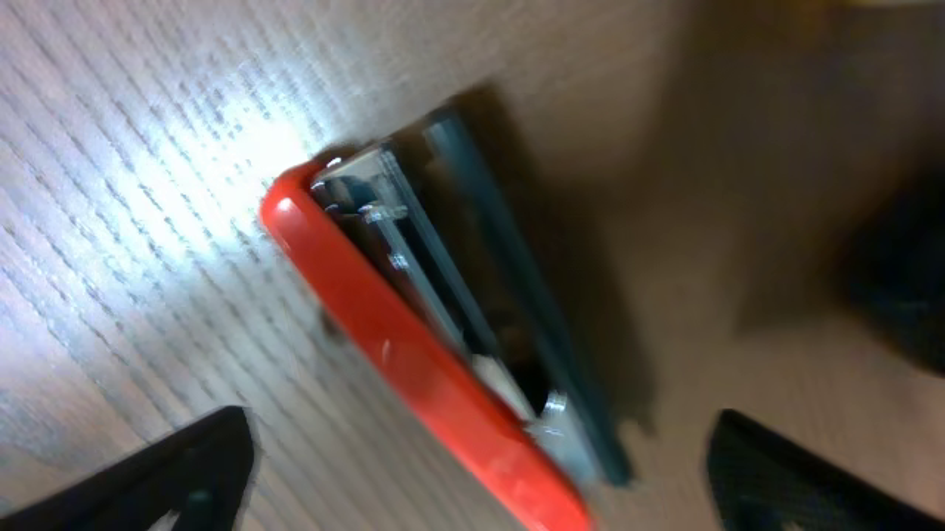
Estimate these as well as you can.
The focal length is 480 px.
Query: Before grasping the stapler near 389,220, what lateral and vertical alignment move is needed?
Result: 0.6 inches to the left, 1.6 inches up
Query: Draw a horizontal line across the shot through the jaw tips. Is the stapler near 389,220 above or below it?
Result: above
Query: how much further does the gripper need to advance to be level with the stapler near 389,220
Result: 0.4 inches
